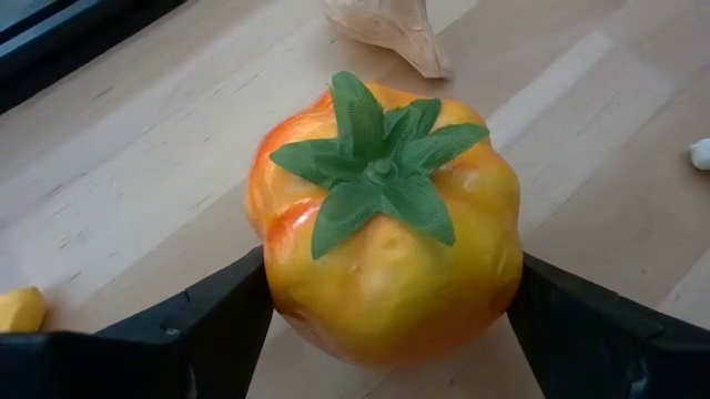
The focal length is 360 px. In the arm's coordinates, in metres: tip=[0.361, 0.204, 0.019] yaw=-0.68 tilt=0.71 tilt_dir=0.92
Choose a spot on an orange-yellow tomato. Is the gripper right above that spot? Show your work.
Orange-yellow tomato: at (401, 295)
Going straight down, the gripper lands at: (391, 266)
Offset right in the image ≈ -0.001 m
Offset up in the image ≈ -0.012 m
Image right, in the arm's axes = (cos(yaw), sin(yaw)) = (cos(-0.68), sin(-0.68)) = (0.778, -0.629)
Image up, in the arm's axes = (-sin(yaw), cos(yaw)) = (0.629, 0.778)
Move = offset right × image right + offset up × image up = -0.001 × (0.778, -0.629) + (-0.012) × (0.629, 0.778) = (-0.008, -0.009) m
Target = tip + move = (0.361, 0.204) + (-0.008, -0.009) = (0.353, 0.195) m
Length of the move = √((-0.008)² + (-0.009)²) = 0.012 m
Lined up (within 0.02 m)? 0.012 < 0.02, so yes
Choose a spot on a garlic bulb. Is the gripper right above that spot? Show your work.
Garlic bulb: at (383, 22)
Going straight down, the gripper lands at: (391, 266)
Offset right in the image ≈ 0.000 m
Offset up in the image ≈ 0.094 m
Image right, in the arm's axes = (cos(yaw), sin(yaw)) = (cos(-0.68), sin(-0.68)) = (0.778, -0.629)
Image up, in the arm's axes = (-sin(yaw), cos(yaw)) = (0.629, 0.778)
Move = offset right × image right + offset up × image up = 0.000 × (0.778, -0.629) + 0.094 × (0.629, 0.778) = (0.059, 0.073) m
Target = tip + move = (0.361, 0.204) + (0.059, 0.073) = (0.420, 0.277) m
Length of the move = √(0.059² + 0.073²) = 0.094 m
Lined up (within 0.02 m)? 0.094 ≥ 0.02, so no
